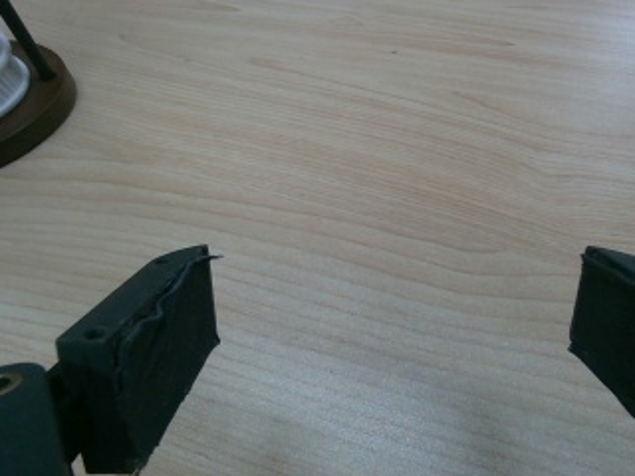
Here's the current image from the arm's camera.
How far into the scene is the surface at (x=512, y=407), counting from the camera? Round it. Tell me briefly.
About 0.12 m from the camera.
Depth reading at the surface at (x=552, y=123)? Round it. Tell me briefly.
Somewhere near 0.20 m.
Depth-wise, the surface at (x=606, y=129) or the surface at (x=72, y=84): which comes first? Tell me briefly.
It looks like the surface at (x=606, y=129) is nearer.
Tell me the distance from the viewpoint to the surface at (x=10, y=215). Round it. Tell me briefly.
Looks like 0.19 m.
